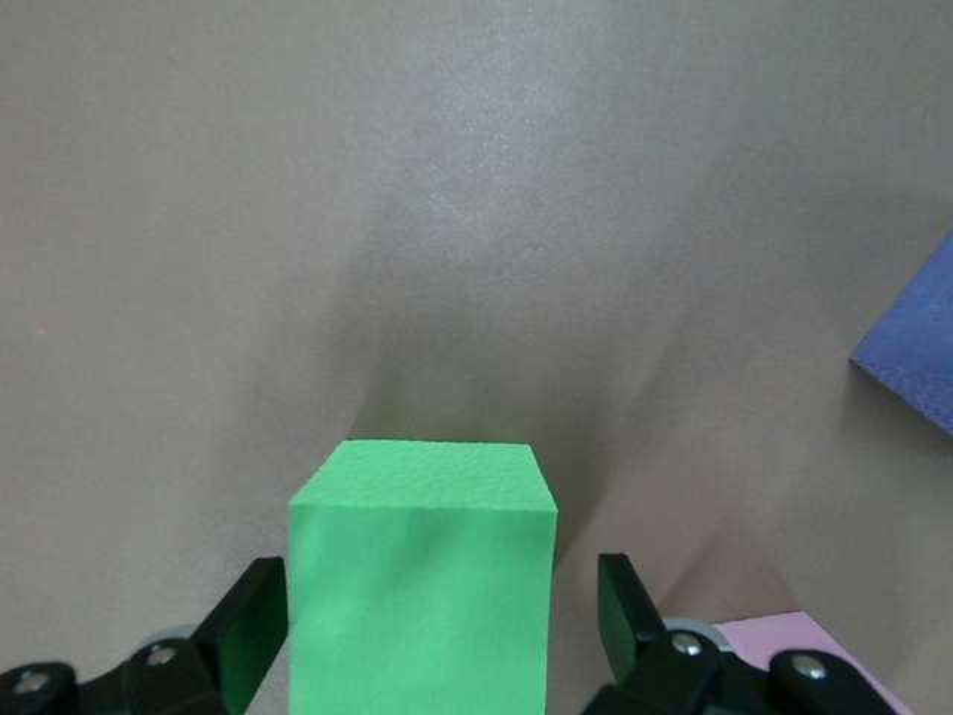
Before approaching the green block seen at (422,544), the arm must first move 3 millimetres to the left and 22 millimetres up.
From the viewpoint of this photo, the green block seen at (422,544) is 130 millimetres away.
